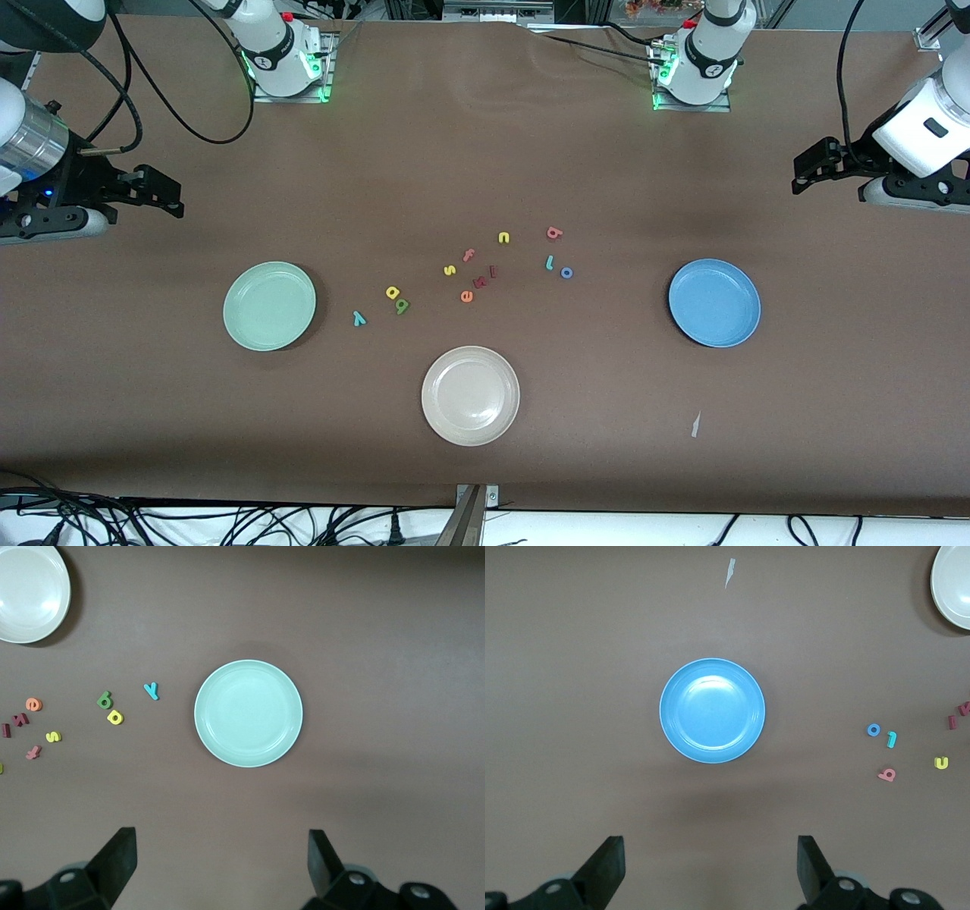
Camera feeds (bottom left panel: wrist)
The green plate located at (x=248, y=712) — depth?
The depth is 55.8 cm.
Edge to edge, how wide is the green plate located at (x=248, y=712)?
Approximately 20.1 cm.
